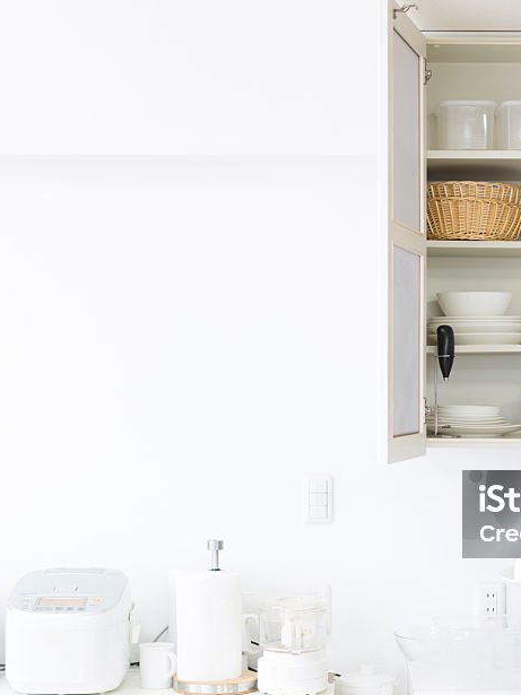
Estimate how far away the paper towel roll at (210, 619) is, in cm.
242.8
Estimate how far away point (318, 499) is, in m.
2.736
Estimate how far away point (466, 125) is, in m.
2.539
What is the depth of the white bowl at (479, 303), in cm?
253.3
